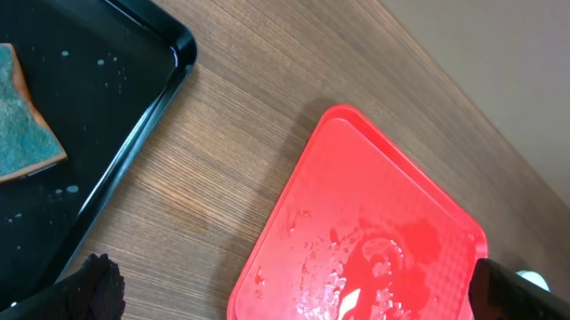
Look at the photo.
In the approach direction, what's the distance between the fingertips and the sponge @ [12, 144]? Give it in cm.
15.3 centimetres ahead.
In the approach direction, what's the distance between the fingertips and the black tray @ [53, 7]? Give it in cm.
24.4 centimetres ahead.
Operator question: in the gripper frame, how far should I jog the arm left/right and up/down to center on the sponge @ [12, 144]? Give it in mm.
To center the sponge @ [12, 144] on the tool axis, the gripper moves 200 millimetres to the left and 29 millimetres down.
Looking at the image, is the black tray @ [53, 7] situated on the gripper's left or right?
Left, that's it.
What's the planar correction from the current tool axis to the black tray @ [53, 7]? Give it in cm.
Go 20.2 centimetres to the left and 5.5 centimetres up.
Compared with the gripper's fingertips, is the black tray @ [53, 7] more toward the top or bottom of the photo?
The black tray @ [53, 7] is nearer the top of the photo than the gripper's fingertips.
